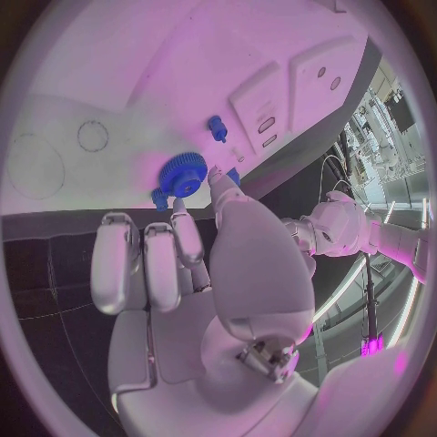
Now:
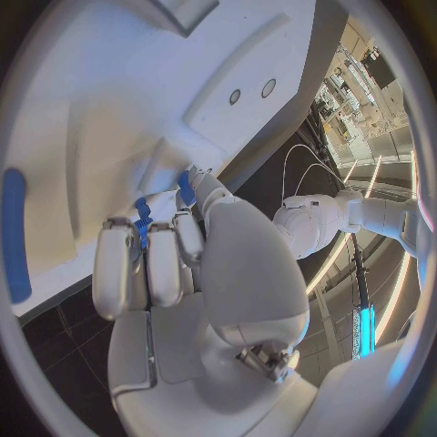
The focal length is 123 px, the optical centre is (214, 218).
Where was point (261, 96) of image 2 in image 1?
[328, 88]
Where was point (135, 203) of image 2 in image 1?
[212, 117]
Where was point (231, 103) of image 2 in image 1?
[317, 76]
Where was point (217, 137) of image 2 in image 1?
[297, 100]
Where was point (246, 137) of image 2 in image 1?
[303, 125]
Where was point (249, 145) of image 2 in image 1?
[299, 139]
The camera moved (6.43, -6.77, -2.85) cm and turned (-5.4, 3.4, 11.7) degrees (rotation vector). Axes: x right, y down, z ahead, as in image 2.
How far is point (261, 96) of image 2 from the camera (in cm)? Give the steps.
In image 1: (328, 88)
Lens distortion: too large to triangulate
Depth by eye ≈ 10.6 cm
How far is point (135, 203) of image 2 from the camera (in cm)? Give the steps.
In image 1: (212, 117)
Lens distortion: too large to triangulate
Depth by eye ≈ 11.9 cm
